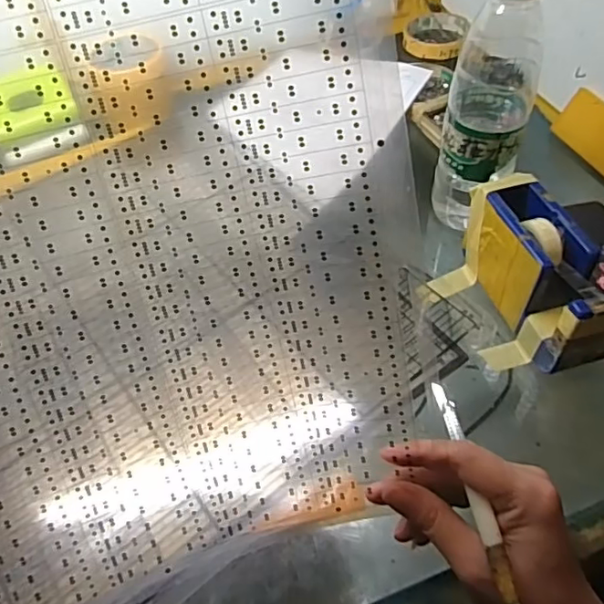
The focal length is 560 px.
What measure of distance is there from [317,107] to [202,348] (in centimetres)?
13.2

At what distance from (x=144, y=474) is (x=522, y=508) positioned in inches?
7.68

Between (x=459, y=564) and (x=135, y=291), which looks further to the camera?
(x=459, y=564)

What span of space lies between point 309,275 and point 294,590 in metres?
0.204

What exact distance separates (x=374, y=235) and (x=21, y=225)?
160mm

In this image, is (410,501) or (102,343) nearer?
(102,343)

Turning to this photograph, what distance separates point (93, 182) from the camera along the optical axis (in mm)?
245

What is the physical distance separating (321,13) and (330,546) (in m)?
0.310

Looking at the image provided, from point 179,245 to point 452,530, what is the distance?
209 millimetres

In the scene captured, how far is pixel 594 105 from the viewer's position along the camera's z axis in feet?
1.865

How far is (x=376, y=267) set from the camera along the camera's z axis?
26.9 centimetres

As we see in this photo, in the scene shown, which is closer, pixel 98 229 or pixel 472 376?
pixel 98 229

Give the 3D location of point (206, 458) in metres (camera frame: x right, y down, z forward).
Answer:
(-0.052, 0.082, 0.310)

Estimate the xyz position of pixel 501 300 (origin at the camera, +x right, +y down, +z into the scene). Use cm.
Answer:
(15.6, -0.3, 45.6)

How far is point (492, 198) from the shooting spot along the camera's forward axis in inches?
17.06

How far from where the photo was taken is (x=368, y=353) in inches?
11.58

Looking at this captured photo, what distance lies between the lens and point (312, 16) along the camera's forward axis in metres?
0.218

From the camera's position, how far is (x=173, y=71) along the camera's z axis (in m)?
0.229

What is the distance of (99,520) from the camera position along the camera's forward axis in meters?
0.300

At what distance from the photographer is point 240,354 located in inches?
11.49

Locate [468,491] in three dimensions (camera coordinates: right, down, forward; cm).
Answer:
(8.9, 10.0, 32.1)

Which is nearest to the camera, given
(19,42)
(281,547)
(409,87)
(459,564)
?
(19,42)

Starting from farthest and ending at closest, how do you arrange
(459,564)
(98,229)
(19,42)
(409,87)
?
(409,87), (459,564), (98,229), (19,42)
